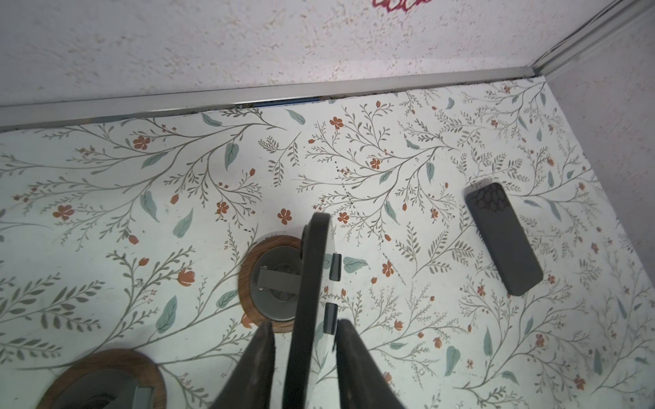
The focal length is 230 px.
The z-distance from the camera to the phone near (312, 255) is 3.4 inches.
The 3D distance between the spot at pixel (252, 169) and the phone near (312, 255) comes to 8.2 inches.
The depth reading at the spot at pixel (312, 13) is 10.3 inches.
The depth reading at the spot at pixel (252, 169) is 10.8 inches.
